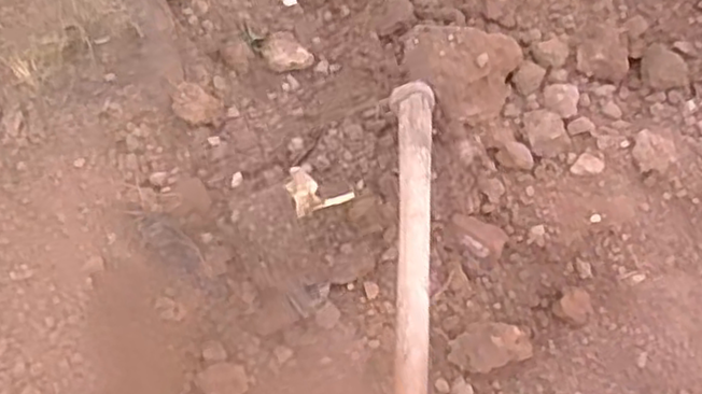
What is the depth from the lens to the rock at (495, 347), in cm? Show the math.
Opposite edges: (449, 347), (532, 347)
Real span across the line of sight ≈ 13.3 cm
Apparent span = 532 - 449 = 83 px
Focal length ≈ 750 px
Distance = focal length * real span / apparent span = 750 * 13.3 / 83 = 120.2 cm
